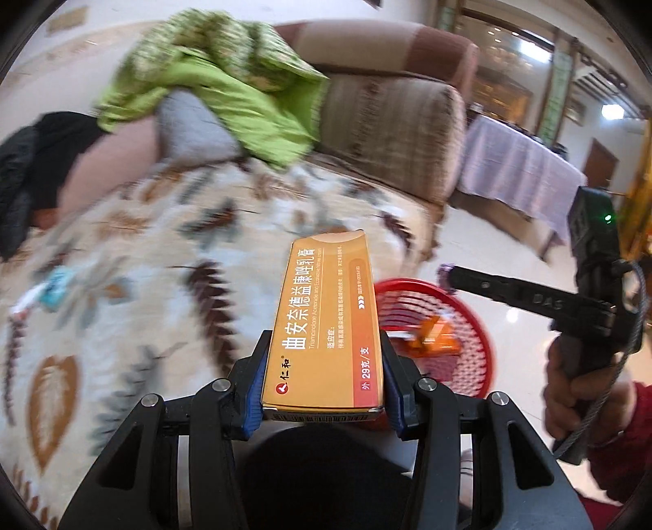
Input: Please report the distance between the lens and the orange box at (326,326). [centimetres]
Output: 10.5 centimetres
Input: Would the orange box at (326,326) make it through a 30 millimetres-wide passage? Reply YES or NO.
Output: NO
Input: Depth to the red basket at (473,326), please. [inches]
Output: 12.2 inches
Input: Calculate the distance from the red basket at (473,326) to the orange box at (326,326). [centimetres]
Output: 30.0 centimetres
